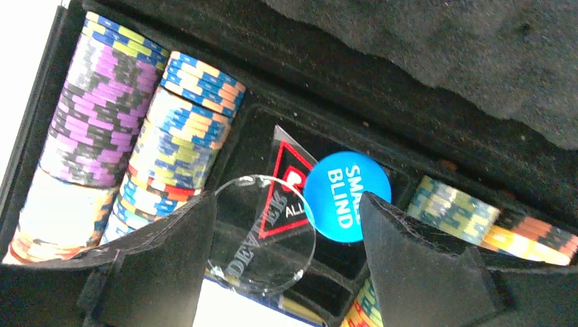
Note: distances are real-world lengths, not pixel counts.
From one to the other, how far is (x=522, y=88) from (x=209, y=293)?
183 mm

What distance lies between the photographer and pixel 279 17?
134 mm

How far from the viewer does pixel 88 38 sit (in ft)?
0.433

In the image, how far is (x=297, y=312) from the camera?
171 millimetres

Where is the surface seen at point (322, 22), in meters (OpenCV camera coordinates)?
(0.014, -0.062, 0.129)

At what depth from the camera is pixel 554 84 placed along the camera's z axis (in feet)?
0.371

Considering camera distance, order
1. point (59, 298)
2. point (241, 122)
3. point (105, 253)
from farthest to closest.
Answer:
point (241, 122), point (105, 253), point (59, 298)

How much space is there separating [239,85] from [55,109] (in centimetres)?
9.7

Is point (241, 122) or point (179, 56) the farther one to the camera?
point (241, 122)

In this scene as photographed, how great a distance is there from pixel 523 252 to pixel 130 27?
0.217 metres

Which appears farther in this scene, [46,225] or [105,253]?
[46,225]

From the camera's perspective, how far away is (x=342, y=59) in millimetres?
136

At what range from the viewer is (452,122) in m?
0.138

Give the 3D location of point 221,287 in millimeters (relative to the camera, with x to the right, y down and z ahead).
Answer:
(-39, 70, 165)

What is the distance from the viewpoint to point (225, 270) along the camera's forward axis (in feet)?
0.521

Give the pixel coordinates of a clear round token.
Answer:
(262,235)

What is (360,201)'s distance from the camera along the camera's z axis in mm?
149

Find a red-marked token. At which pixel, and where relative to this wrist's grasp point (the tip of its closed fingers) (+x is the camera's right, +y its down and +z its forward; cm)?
(289, 187), offset (0.0, -0.4, 0.7)

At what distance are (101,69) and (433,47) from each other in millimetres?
146
